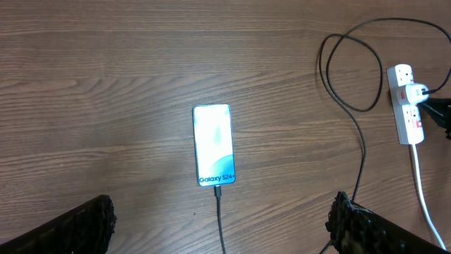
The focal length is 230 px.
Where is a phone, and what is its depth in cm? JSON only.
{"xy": [212, 116], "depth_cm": 45.6}
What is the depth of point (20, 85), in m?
0.378
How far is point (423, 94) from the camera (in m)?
0.550
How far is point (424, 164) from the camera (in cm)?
61.8
